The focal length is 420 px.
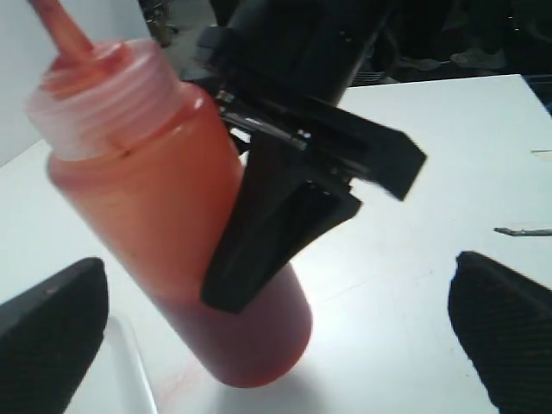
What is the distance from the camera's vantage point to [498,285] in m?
0.09

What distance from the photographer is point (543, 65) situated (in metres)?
1.87

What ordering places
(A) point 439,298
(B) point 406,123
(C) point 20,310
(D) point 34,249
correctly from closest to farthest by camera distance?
(C) point 20,310
(A) point 439,298
(D) point 34,249
(B) point 406,123

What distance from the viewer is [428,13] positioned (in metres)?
2.60

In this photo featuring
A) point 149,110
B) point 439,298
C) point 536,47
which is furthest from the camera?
point 536,47

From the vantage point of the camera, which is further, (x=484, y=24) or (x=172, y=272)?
(x=484, y=24)

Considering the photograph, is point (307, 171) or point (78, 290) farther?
point (307, 171)

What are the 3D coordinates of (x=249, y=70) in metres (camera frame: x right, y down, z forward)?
(-0.008, -0.040, 0.144)

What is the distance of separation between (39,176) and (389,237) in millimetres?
434

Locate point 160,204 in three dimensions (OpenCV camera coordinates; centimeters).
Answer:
(-3.6, 0.5, 13.3)

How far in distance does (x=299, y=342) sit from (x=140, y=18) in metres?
0.81

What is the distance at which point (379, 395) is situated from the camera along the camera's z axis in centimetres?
24.3

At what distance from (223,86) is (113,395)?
0.22m

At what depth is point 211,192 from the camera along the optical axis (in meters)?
0.14

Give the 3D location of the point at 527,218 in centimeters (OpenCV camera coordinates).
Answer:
(20.4, 2.5, 34.6)

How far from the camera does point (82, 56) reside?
0.12 meters

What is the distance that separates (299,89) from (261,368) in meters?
0.12

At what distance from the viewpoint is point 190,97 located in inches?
5.34

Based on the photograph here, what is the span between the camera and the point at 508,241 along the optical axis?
0.33 meters

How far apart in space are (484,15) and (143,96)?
8.291 feet

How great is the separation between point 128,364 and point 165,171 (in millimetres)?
207

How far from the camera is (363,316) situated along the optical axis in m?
0.29

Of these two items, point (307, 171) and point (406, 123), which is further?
point (406, 123)
